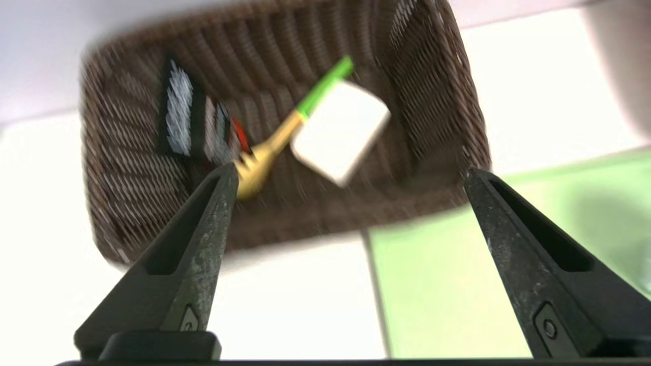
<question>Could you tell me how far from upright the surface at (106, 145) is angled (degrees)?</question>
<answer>13°.</answer>
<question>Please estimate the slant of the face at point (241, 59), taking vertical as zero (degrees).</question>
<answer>8°.</answer>
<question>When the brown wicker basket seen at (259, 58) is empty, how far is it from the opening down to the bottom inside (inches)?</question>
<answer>4.0 inches.</answer>
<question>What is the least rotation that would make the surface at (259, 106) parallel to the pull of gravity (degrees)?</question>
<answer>88°.</answer>
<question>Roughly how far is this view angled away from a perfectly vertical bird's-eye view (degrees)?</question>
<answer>15°.</answer>
